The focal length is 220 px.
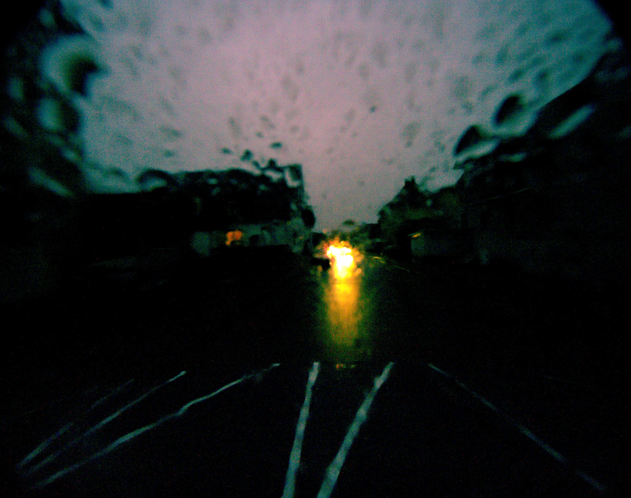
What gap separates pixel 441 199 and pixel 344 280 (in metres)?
29.9

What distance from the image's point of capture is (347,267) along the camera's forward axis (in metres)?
19.0

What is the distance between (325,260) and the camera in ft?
62.2

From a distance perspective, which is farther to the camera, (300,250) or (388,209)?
(388,209)

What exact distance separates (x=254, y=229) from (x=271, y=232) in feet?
9.15

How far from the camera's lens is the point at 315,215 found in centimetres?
4700

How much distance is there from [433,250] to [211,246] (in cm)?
1604

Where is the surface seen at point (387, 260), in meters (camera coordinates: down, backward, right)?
(1.00, -24.99, 7.96)

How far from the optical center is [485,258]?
1275 cm

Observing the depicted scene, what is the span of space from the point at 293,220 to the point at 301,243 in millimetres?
5030

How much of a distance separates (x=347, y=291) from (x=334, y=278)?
374cm

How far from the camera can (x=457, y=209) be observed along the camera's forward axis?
56.2ft

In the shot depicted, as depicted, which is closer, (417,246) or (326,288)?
(326,288)

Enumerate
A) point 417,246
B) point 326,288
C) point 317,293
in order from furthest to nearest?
point 417,246
point 326,288
point 317,293

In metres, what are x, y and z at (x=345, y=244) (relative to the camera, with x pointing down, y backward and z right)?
(-2.39, -77.04, 10.05)

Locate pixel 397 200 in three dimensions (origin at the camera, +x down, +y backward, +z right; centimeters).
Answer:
(-796, -3480, 1266)

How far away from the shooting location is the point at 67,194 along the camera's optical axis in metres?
5.40

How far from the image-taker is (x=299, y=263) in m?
22.4

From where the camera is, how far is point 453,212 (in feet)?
57.7

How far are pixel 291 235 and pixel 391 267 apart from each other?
8.83 metres

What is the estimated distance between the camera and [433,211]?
111 feet

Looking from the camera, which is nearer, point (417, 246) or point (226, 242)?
point (417, 246)

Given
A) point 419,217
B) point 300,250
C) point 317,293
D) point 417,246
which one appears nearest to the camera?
point 317,293
